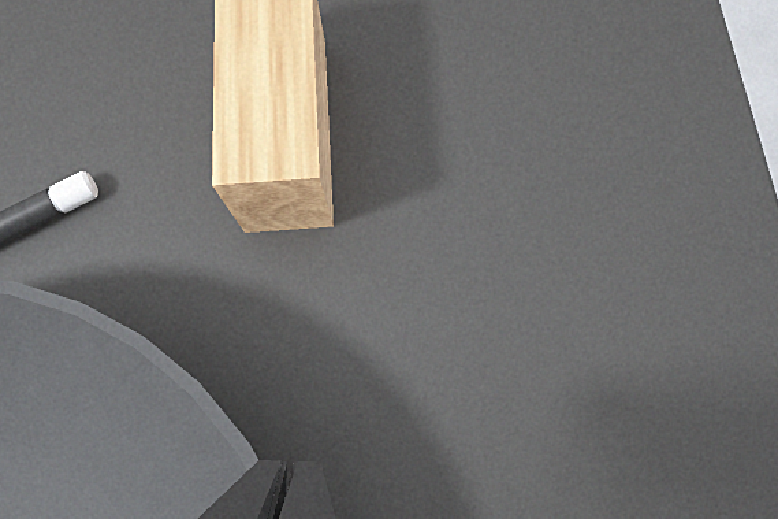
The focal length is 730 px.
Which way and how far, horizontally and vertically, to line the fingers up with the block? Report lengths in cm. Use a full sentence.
To point right at the block, I need to shift 1.1 centimeters left and 6.5 centimeters up.
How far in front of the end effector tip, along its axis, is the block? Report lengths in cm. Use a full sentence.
Counting only the direction the gripper points, the block is ahead of the jaw tips by 7.0 centimeters.
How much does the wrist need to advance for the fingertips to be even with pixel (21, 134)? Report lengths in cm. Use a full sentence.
Measured along the approach axis, the fingertips are short of pixel (21, 134) by 11.3 centimeters.
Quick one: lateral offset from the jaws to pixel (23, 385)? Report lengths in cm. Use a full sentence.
Taken left-right from the claw, pixel (23, 385) is located 7.2 centimeters left.
